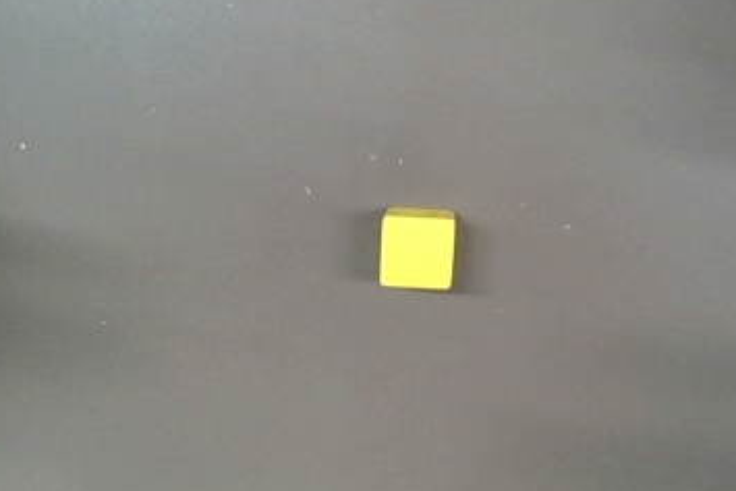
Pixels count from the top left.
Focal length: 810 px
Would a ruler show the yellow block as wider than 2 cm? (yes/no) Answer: yes
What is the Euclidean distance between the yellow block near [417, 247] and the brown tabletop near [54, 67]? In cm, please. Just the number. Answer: 30.3
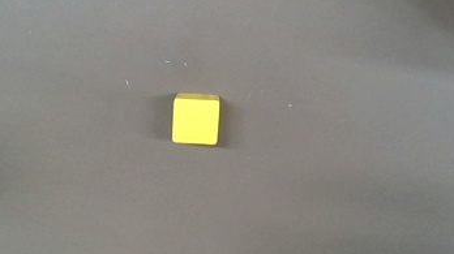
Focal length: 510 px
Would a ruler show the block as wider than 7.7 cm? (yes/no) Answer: no
